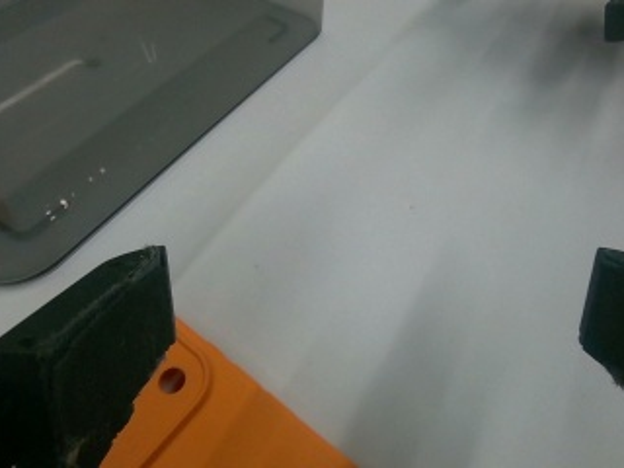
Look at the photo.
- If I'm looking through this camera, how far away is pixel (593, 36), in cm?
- ~27.7 cm.
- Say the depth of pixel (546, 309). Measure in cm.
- ~16.2 cm.
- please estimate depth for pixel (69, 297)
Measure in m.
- ~0.069 m.
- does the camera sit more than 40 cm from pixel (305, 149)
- No.
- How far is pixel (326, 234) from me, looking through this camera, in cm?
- ~17.8 cm.
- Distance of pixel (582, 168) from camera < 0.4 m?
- Yes.
